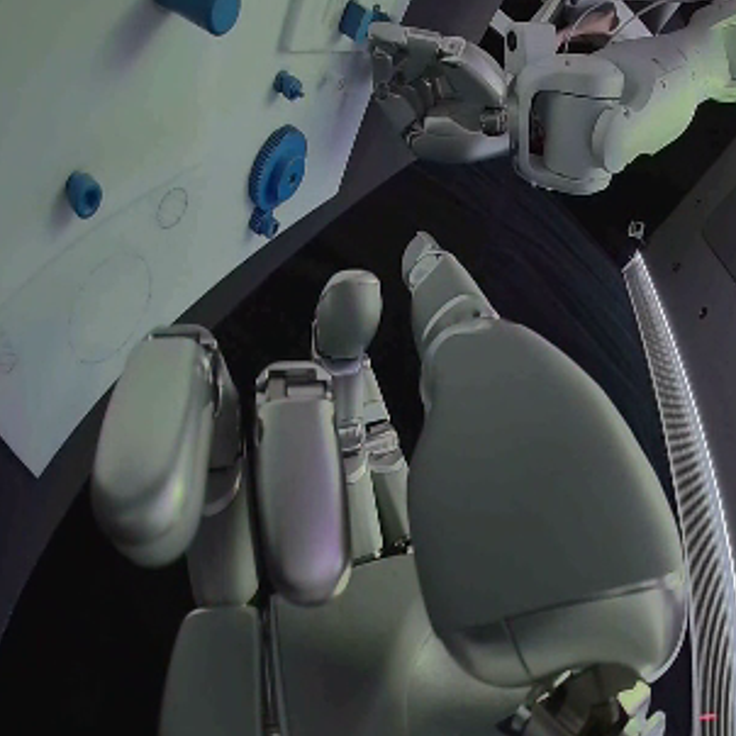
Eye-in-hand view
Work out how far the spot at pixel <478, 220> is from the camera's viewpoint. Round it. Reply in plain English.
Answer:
The depth is 1.4 m.
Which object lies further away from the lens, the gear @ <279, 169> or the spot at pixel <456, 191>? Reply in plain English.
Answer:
The spot at pixel <456, 191> is deeper.
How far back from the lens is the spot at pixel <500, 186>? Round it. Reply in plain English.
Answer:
The spot at pixel <500, 186> sits about 1.7 m away.
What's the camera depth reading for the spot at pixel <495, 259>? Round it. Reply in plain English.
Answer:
About 1.3 m.
